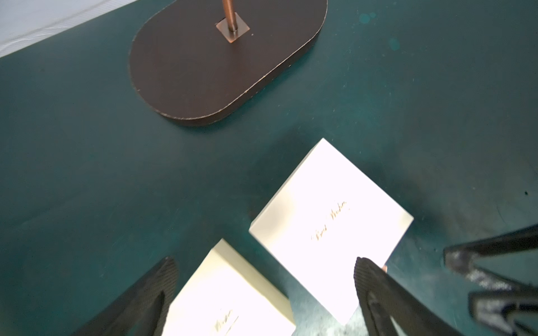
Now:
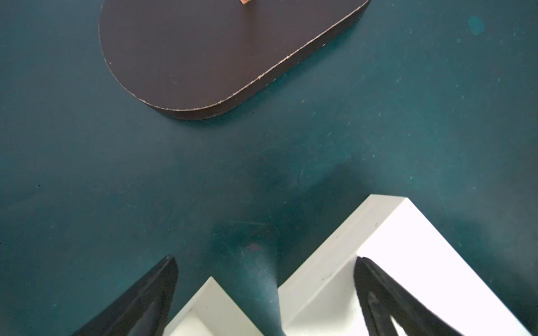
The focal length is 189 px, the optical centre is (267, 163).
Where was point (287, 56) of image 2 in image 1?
[264, 76]
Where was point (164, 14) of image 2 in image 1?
[175, 53]
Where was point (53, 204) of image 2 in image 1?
[95, 199]
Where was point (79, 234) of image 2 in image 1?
[118, 219]
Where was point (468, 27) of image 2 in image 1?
[389, 45]
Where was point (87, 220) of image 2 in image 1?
[123, 208]
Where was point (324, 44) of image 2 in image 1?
[290, 65]
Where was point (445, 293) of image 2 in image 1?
[378, 217]
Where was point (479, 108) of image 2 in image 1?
[402, 100]
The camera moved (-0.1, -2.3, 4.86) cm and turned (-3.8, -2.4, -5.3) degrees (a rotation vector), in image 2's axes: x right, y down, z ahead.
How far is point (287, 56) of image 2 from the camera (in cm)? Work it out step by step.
Same point in image 1: (264, 76)
Lens distortion: small, but non-square pixels can throw off triangulation
Depth ≈ 12.2 cm
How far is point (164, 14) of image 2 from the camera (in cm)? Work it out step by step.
Same point in image 1: (175, 53)
Lens distortion: small, but non-square pixels can throw off triangulation
Depth ≈ 12.7 cm
